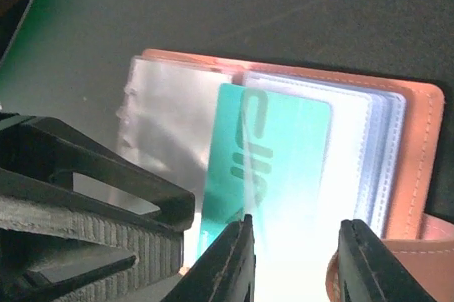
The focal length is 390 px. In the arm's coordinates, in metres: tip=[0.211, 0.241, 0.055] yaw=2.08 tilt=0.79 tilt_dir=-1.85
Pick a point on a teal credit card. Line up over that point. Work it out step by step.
Teal credit card: at (270, 137)
Spot straight below the gripper: (367, 212)
Error right in the image ≈ -0.036 m
Error up in the image ≈ 0.025 m
Image right, in the arm's axes = (cos(yaw), sin(yaw)) = (cos(2.08), sin(2.08)) = (-0.487, 0.873)
Image up, in the arm's axes = (-sin(yaw), cos(yaw)) = (-0.873, -0.487)
Move = error right * image right + error up * image up = -0.036 * (-0.487, 0.873) + 0.025 * (-0.873, -0.487) = (-0.004, -0.044) m
Goal = tip + move = (0.211, 0.241) + (-0.004, -0.044) = (0.207, 0.197) m
Distance to move = sqrt((-0.004)^2 + (-0.044)^2) = 0.044 m
Lined up before moving (within 0.02 m)? 0.044 >= 0.02, so no
